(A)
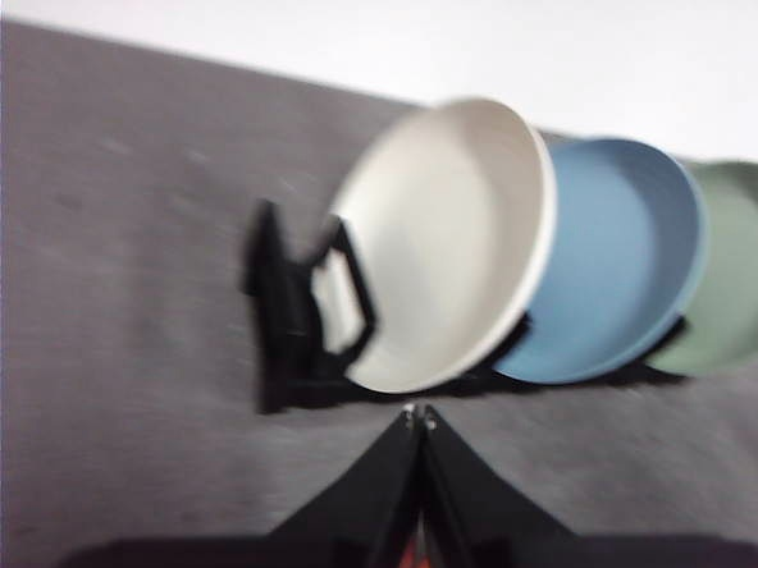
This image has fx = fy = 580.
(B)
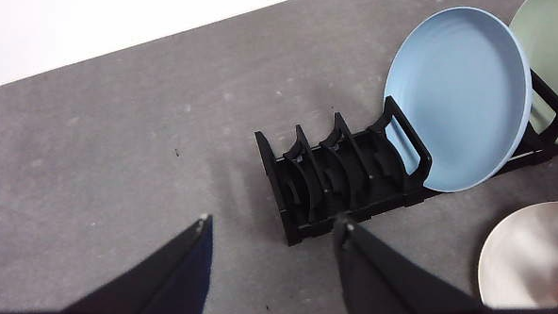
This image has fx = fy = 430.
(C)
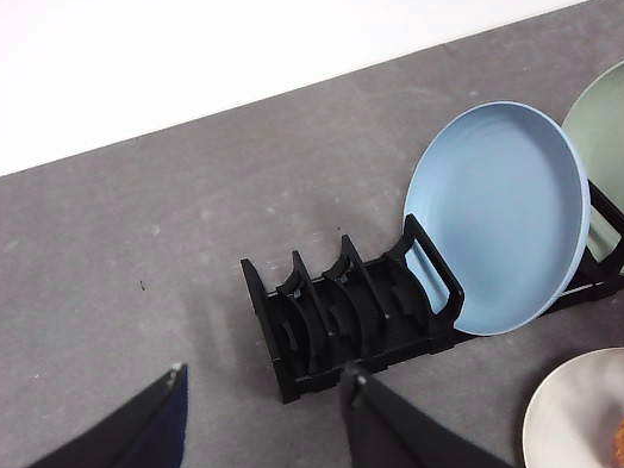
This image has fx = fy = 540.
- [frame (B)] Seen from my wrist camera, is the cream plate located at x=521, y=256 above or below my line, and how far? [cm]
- 20.0 centimeters down
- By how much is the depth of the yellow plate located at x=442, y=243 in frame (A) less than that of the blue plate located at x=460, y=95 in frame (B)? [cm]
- 8.3 centimeters
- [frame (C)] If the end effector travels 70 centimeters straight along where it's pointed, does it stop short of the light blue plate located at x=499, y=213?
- no
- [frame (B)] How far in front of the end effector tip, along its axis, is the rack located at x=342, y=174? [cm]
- 37.1 centimeters
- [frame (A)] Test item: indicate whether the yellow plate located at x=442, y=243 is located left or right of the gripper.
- right
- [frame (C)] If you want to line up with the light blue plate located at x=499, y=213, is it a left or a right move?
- right
